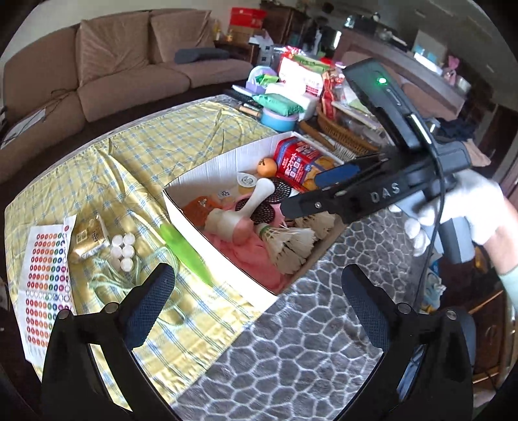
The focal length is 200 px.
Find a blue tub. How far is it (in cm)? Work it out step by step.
Position in the image: (278, 119)
Endpoints: (260, 117), (296, 124)
Apparent span = √((296 − 260)² + (124 − 117)²) = 37 px
Real span ≈ 10.7 cm
Depth = focal length × real span / apparent span = 200 × 10.7 / 37 = 57.8 cm
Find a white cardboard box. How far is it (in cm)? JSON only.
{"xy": [226, 155], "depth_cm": 31.6}
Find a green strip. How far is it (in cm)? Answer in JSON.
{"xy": [184, 248], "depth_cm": 25.8}
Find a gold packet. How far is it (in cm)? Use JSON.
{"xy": [89, 239], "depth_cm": 20.4}
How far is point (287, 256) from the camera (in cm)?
25.6
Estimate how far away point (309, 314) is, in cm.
23.8
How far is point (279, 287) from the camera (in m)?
0.233
